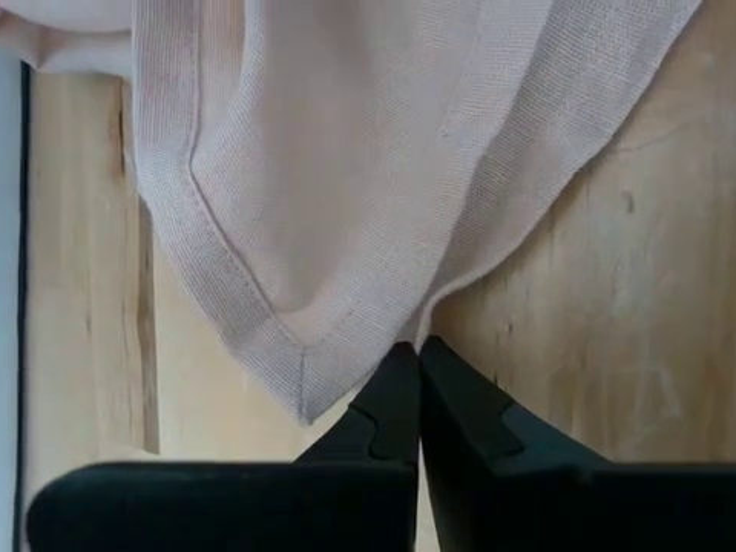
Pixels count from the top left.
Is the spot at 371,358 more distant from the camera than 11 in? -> no
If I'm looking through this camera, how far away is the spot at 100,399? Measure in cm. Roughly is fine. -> Close to 19 cm.
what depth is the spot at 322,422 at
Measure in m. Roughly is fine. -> Somewhere near 0.13 m.
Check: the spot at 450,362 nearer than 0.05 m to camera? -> no
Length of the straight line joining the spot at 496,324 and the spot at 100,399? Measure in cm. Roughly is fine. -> 16 cm or so.
